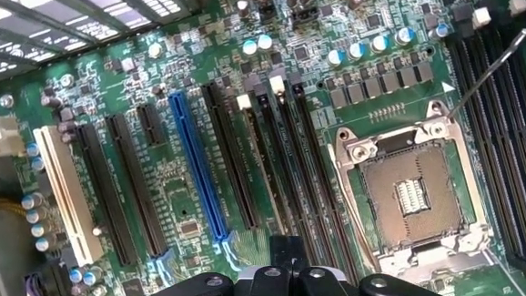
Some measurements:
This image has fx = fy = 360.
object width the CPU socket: 77mm.
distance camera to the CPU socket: 213mm.
